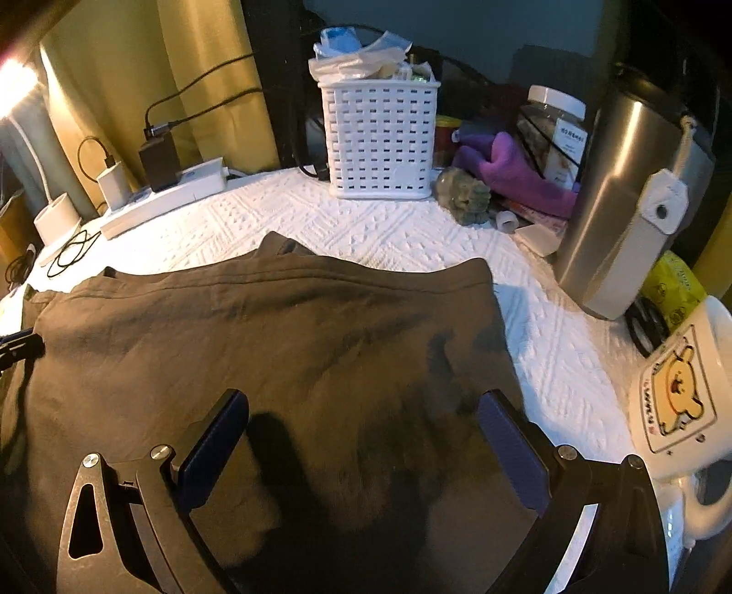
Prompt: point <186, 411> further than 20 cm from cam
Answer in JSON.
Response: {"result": false}

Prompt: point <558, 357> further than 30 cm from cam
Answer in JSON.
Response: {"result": false}

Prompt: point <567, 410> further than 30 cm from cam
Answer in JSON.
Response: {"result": false}

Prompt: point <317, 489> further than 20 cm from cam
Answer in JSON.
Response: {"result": false}

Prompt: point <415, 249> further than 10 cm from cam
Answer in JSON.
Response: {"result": true}

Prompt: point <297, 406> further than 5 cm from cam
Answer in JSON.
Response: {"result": true}

